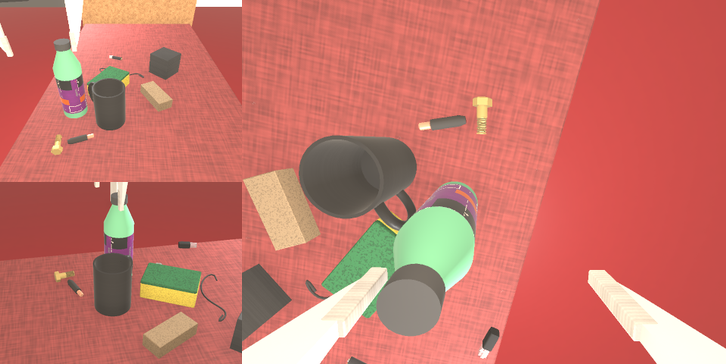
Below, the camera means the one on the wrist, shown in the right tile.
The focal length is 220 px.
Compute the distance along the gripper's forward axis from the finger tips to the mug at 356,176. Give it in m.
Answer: 0.136 m
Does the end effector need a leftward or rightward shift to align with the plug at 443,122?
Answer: left
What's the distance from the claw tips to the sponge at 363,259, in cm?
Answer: 18.7 cm
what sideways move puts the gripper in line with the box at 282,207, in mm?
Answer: left 227 mm
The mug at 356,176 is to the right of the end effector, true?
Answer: no
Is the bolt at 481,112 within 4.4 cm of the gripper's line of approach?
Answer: no
